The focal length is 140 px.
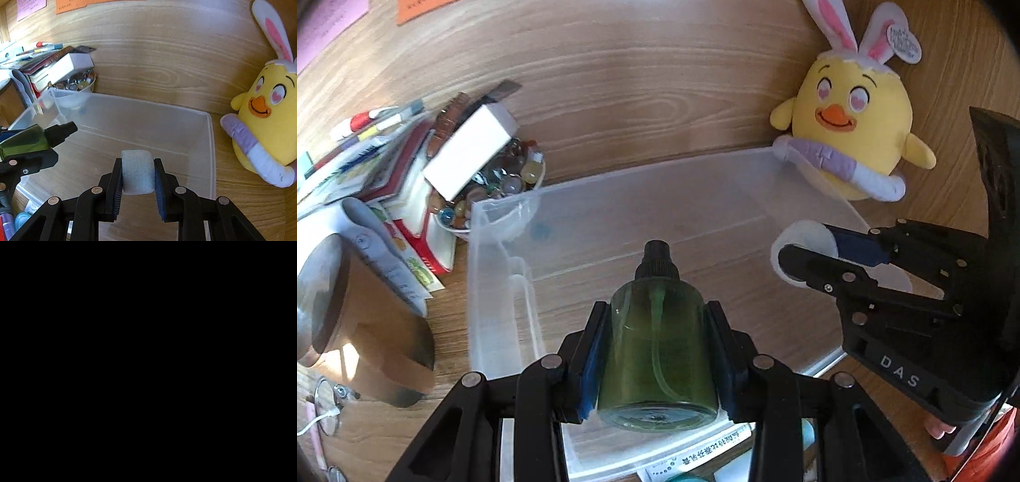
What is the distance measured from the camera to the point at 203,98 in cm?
28.2

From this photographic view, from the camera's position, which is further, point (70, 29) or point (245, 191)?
point (70, 29)

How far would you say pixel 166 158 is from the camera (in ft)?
0.679

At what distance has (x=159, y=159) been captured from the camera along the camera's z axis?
11.3 centimetres

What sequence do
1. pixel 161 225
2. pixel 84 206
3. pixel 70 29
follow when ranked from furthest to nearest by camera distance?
pixel 70 29, pixel 161 225, pixel 84 206

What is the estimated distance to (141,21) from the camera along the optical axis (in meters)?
0.211

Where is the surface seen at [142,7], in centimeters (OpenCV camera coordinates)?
(-0.5, -19.7, 19.1)

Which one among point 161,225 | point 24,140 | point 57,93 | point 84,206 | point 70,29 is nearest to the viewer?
point 84,206

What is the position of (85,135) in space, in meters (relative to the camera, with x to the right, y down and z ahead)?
(-0.109, 0.025, 0.232)

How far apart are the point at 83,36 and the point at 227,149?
0.361 metres

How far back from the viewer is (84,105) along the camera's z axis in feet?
0.687

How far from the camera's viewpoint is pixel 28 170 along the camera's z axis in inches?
3.13

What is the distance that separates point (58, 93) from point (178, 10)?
0.813 feet

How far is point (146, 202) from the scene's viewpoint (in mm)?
157

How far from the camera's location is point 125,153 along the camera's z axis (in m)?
0.113

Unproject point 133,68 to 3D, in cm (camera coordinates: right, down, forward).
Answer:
(-3.0, -10.6, 27.7)

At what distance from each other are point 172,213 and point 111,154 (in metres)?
0.159

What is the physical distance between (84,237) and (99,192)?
33 mm

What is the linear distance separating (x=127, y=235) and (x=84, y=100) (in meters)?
0.195

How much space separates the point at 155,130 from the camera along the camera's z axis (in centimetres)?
20.9

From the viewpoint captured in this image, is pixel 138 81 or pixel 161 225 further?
pixel 138 81

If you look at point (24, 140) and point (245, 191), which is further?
point (245, 191)

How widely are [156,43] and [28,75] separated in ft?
0.848
